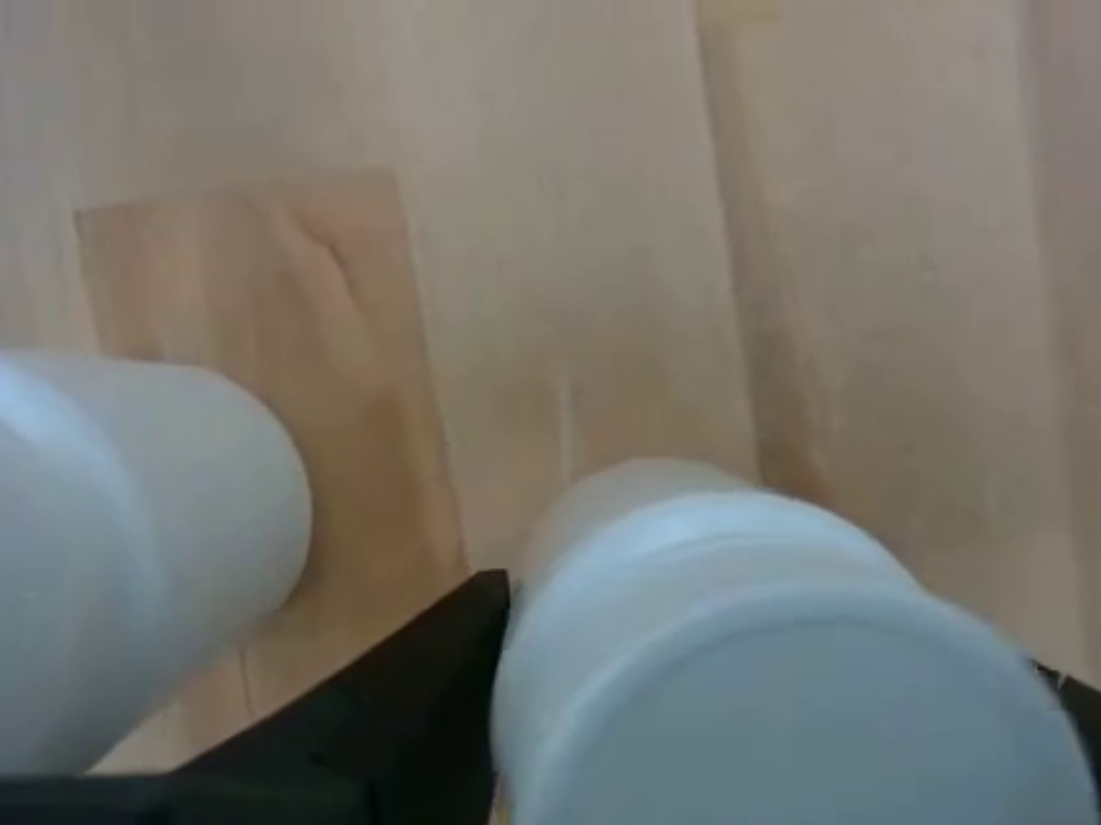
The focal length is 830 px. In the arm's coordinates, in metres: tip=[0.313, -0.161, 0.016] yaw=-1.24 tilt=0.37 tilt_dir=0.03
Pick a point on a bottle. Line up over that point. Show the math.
Bottle: at (797, 686)
Going straight down, the gripper lands at: (675, 613)
Error right in the image: about -0.003 m
Error up in the image: about 0.004 m
Image right, in the arm's axes = (cos(yaw), sin(yaw)) = (cos(-1.24), sin(-1.24)) = (0.325, -0.946)
Image up, in the arm's axes = (-sin(yaw), cos(yaw)) = (0.946, 0.325)
Move = error right * image right + error up * image up = -0.003 * (0.325, -0.946) + 0.004 * (0.946, 0.325) = (0.003, 0.004) m
New position = tip + move = (0.313, -0.161) + (0.003, 0.004) = (0.316, -0.157) m
Length of the move = sqrt(0.003^2 + 0.004^2) = 0.005 m
Lined up before moving (within 0.02 m)? 0.005 < 0.02, so yes
